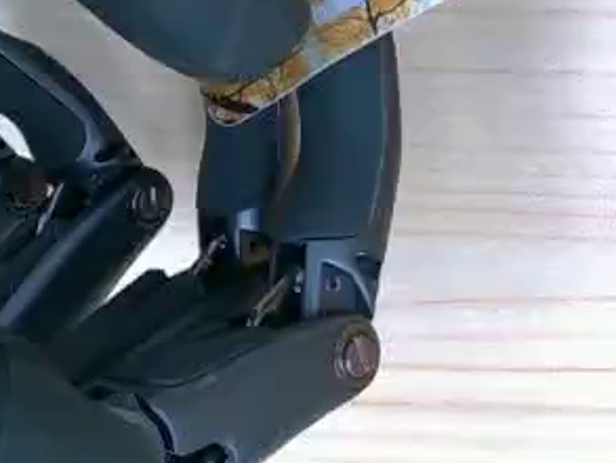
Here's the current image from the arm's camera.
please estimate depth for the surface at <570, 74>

The camera sees the surface at <570, 74> at a depth of 5.3 inches.

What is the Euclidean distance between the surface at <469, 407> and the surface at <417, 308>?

The estimated distance from the surface at <417, 308> to the surface at <469, 407> is 0.8 inches.

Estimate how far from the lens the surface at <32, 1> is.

The photo places the surface at <32, 1> at a depth of 5.9 inches.

